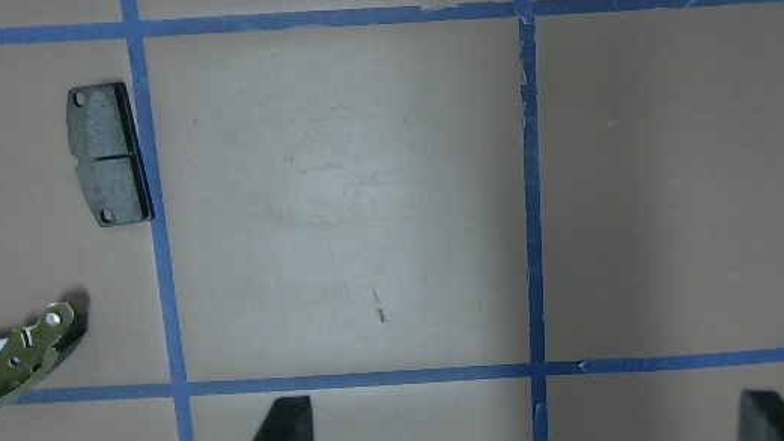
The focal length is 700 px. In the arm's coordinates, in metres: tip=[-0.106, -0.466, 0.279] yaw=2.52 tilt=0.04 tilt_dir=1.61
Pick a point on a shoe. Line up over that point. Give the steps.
Shoe: pixel (27, 345)
Going straight down, the gripper lands at: (479, 183)
Offset right in the image ~ -0.290 m
Offset up in the image ~ -0.093 m
Image right, in the arm's axes = (cos(yaw), sin(yaw)) = (cos(2.52), sin(2.52)) = (-0.813, 0.582)
Image up, in the arm's axes = (-sin(yaw), cos(yaw)) = (-0.582, -0.813)
Move = offset right * image right + offset up * image up = -0.290 * (-0.813, 0.582) + (-0.093) * (-0.582, -0.813) = (0.290, -0.093) m
Goal = tip + move = (-0.106, -0.466) + (0.290, -0.093) = (0.184, -0.559) m
Distance to move = sqrt(0.290**2 + (-0.093)**2) = 0.305 m
Lined up before the move (within 0.02 m)? 0.305 >= 0.02, so no
